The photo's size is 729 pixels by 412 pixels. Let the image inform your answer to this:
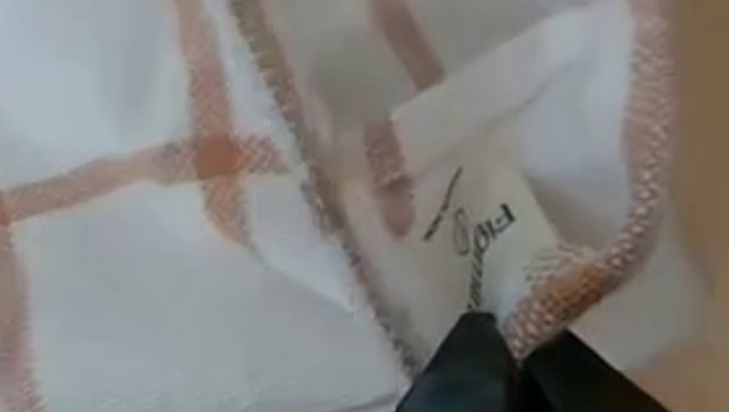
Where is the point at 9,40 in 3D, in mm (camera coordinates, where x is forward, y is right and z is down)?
(176, -71, -33)

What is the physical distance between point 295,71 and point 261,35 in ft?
0.033

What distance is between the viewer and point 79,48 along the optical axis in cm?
17.5

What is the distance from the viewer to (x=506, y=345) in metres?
0.094

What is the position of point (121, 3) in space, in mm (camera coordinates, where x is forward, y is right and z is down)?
(174, -48, -40)

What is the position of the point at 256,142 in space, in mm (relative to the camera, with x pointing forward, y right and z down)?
(171, -21, -13)

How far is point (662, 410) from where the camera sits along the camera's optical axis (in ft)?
0.248

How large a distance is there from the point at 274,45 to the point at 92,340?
0.227 feet

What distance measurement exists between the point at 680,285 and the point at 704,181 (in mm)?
23

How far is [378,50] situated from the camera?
0.171m

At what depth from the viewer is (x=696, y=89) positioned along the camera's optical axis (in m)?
0.172

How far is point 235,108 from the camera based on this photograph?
0.172 m

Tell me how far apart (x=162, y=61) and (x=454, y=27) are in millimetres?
59

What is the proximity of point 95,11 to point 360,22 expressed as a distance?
5.3 cm

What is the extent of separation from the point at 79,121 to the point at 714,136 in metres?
0.131

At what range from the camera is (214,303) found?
0.552ft

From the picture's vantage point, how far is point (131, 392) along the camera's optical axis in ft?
0.553

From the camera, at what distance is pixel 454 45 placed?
0.169 meters
